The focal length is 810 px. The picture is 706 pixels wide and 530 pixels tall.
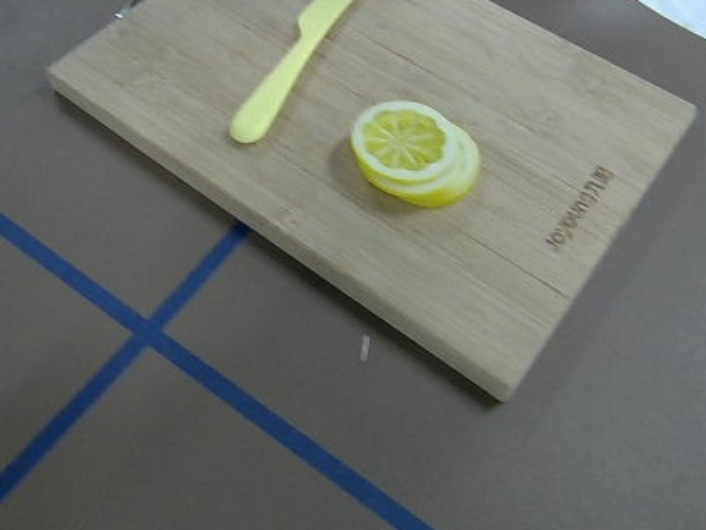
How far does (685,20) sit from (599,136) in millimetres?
313

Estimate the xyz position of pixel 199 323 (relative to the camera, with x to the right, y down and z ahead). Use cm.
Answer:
(-7.9, 3.0, 42.2)

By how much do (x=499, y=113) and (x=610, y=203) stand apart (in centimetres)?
8.5

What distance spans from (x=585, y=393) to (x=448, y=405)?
0.232 ft

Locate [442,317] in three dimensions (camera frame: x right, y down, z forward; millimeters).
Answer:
(45, 27, 419)

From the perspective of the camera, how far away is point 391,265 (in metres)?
0.43

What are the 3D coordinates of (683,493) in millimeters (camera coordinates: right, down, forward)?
(155, 107, 400)

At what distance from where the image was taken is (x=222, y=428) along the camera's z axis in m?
0.40

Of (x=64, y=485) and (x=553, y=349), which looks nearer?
(x=64, y=485)

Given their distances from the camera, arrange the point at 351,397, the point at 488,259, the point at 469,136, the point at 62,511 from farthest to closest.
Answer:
the point at 469,136 → the point at 488,259 → the point at 351,397 → the point at 62,511

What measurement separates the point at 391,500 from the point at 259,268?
0.455 feet

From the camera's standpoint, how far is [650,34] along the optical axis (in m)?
0.56

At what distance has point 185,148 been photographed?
0.46 m

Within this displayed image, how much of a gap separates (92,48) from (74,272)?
15.5 centimetres

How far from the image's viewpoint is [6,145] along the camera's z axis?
1.545ft

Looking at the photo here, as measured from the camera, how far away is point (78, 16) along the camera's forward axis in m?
0.53

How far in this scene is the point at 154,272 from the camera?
0.44 m

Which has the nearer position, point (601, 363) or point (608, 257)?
point (601, 363)

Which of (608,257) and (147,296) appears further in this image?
(608,257)

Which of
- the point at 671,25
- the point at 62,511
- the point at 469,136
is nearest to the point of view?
the point at 62,511

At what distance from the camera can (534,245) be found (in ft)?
1.47

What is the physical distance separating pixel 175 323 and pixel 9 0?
0.917 feet

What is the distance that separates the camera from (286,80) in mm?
487
